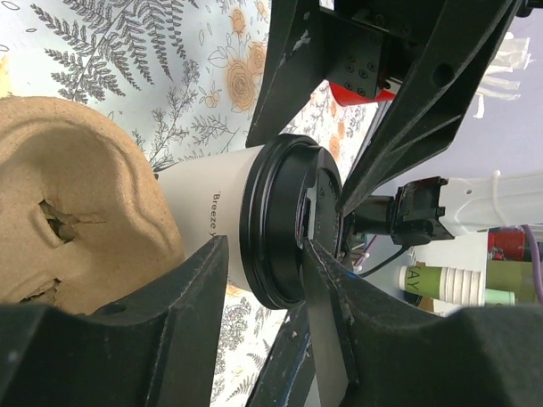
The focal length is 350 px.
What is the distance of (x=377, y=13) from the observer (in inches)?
6.93

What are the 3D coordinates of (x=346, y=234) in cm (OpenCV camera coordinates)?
(11.4, 4.7, 53.4)

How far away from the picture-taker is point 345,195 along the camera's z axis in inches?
6.94

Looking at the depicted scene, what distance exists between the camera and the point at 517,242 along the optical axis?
9.029 feet

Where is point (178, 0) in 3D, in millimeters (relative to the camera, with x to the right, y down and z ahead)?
(-68, -148, 251)

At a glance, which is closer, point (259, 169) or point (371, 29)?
point (259, 169)

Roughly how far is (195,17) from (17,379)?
0.286 metres

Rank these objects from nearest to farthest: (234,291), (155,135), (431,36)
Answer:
(431,36) < (155,135) < (234,291)

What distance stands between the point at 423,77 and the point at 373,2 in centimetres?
6.3

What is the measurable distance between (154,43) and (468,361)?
0.257 meters

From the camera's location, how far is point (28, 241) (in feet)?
0.475

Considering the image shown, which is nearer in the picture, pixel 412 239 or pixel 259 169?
pixel 259 169

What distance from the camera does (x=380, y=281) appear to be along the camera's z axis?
2.410 ft

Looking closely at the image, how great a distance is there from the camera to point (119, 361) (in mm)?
50

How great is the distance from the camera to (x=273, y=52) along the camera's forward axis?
0.187m

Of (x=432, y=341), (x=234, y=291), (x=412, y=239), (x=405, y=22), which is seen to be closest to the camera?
(x=432, y=341)

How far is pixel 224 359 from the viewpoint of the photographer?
1.010 ft

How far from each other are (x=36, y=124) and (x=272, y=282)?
0.353ft

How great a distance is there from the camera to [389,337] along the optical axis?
0.046m

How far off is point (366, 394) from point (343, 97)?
47.8 centimetres

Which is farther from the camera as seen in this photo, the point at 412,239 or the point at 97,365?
the point at 412,239

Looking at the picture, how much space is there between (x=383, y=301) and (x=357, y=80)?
0.172 meters

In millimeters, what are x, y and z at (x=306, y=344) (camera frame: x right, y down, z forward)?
(44, 179, 445)
